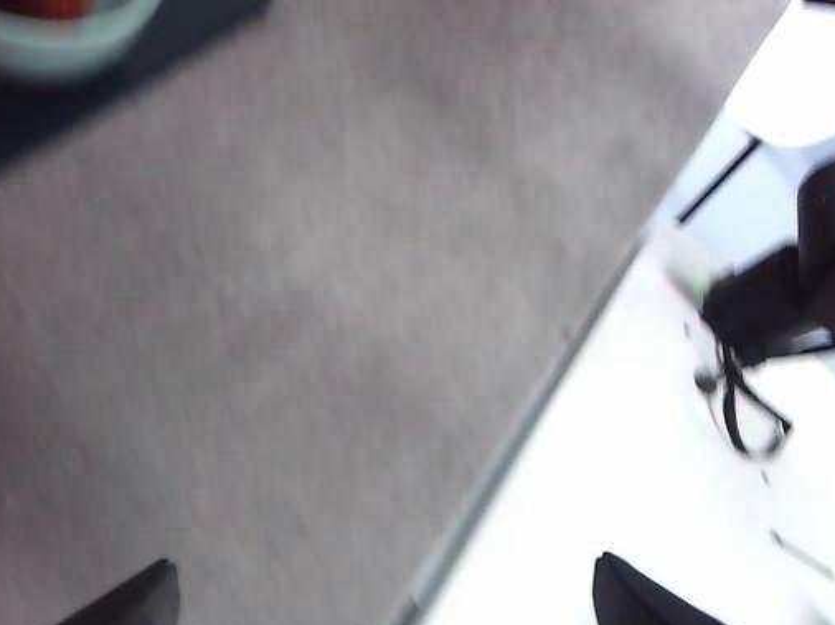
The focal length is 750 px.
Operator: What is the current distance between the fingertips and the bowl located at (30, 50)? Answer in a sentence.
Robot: The separation between the fingertips and the bowl located at (30, 50) measures 29.6 cm.
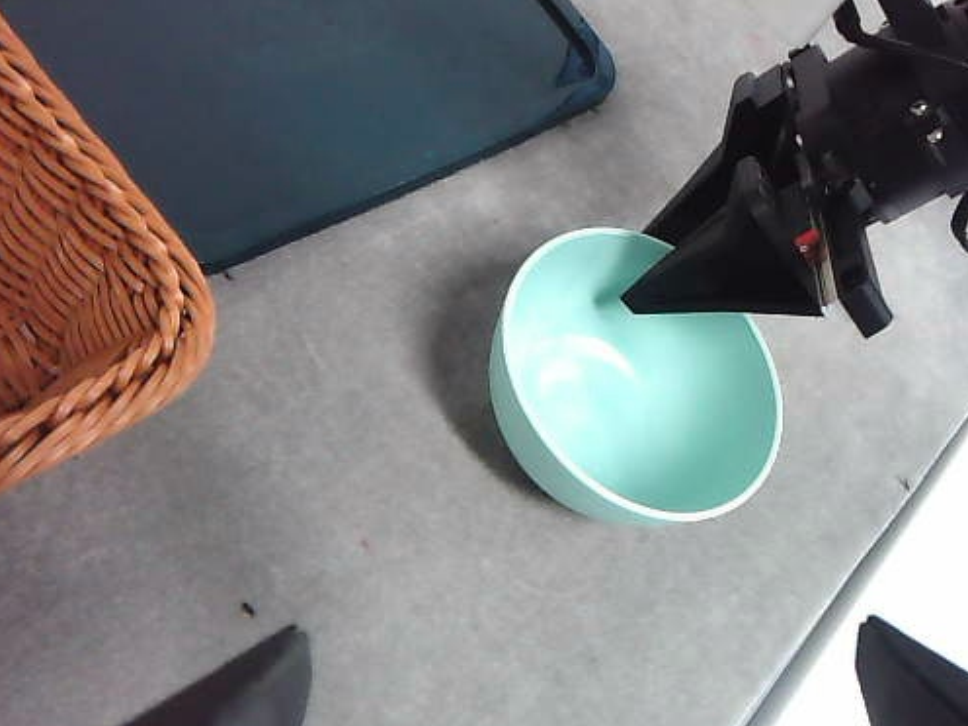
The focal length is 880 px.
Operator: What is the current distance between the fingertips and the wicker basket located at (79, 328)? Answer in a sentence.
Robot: The separation between the fingertips and the wicker basket located at (79, 328) measures 21.8 cm.
